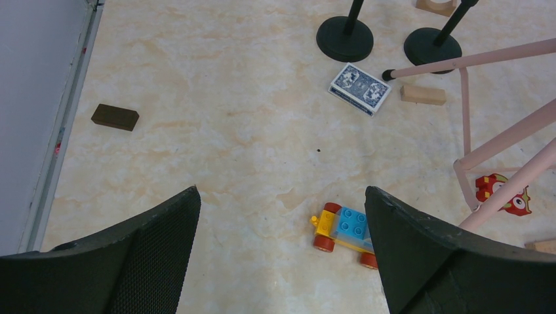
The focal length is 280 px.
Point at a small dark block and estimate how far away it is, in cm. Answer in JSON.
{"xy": [113, 117], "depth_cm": 42.5}
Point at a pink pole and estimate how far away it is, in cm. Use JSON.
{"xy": [541, 161], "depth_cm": 24.7}
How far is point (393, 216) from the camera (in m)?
0.110
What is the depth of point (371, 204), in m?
0.138
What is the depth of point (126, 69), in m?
0.482
